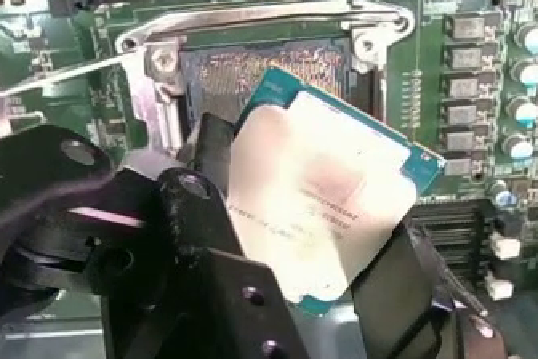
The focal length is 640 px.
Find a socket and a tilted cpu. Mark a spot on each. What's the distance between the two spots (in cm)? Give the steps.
Socket: at (237, 71), depth: about 22.4 cm
Tilted cpu: at (316, 205), depth: about 14.4 cm
Gap in the image plane: about 5.5 cm
Depth gap = 22.4 - 14.4 = 8.0 cm
Distance = sqrt(gap in the image plane^2 + depth gap^2) = sqrt(5.5^2 + 8.0^2) = 9.7 cm
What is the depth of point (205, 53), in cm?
22.0
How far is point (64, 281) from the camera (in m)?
0.104
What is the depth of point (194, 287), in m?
0.088
